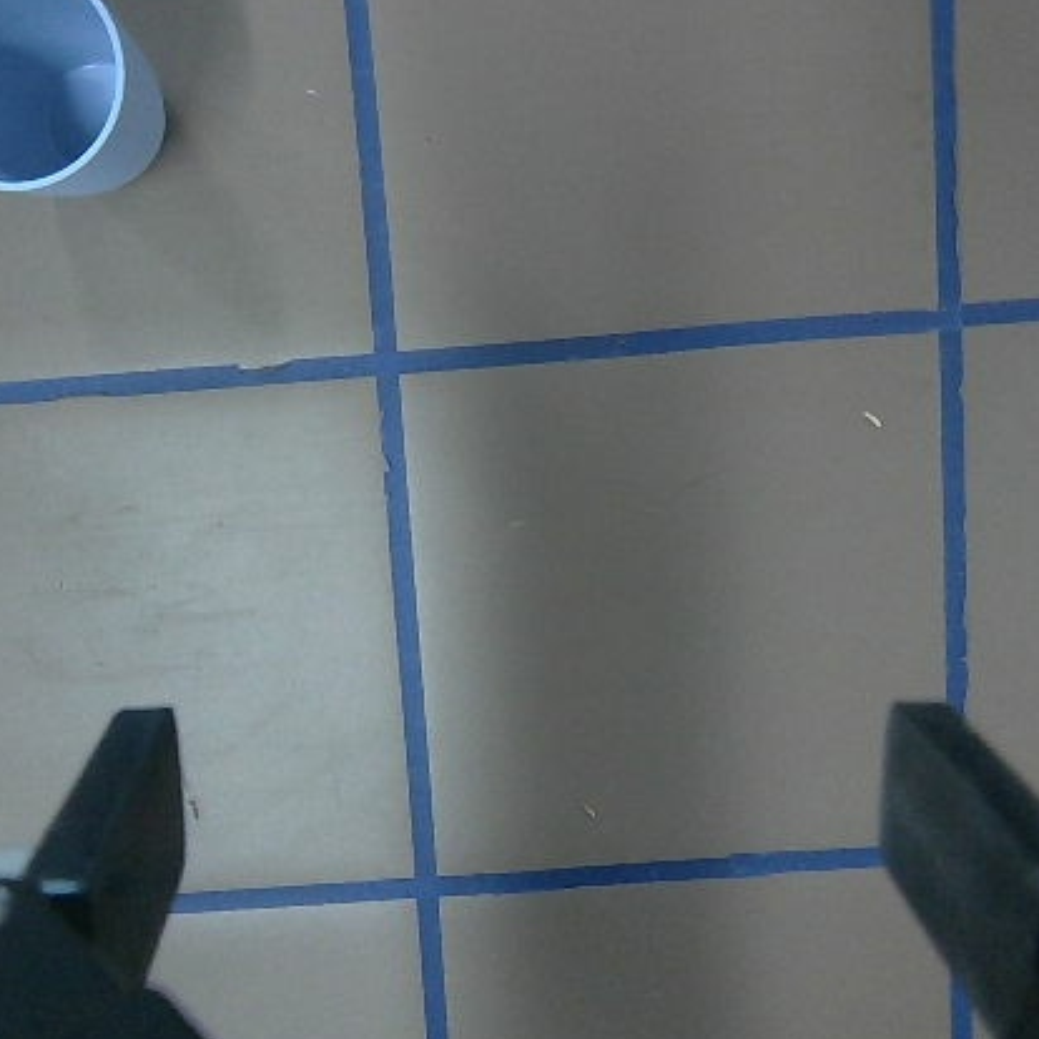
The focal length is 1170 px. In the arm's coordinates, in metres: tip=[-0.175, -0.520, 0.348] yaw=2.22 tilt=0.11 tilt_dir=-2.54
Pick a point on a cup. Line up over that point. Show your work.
Cup: at (26, 89)
Going straight down, the gripper lands at: (486, 456)
Error right in the picture ≈ -0.186 m
Error up in the picture ≈ 0.155 m
Picture right, in the arm's axes = (cos(yaw), sin(yaw)) = (cos(2.22), sin(2.22)) = (-0.605, 0.797)
Picture up, in the arm's axes = (-sin(yaw), cos(yaw)) = (-0.797, -0.605)
Move = error right × picture right + error up × picture up = -0.186 × (-0.605, 0.797) + 0.155 × (-0.797, -0.605) = (-0.011, -0.242) m
Goal = tip + move = (-0.175, -0.520) + (-0.011, -0.242) = (-0.186, -0.762) m
Distance to move = √((-0.011)² + (-0.242)²) = 0.242 m
Lined up already (within 0.02 m)? 0.242 ≥ 0.02, so no
